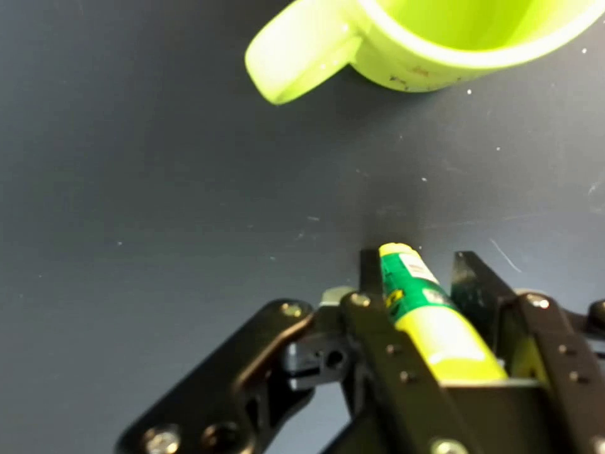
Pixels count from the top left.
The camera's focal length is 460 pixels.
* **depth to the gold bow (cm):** gold bow not found
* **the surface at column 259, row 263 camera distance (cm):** 24.0
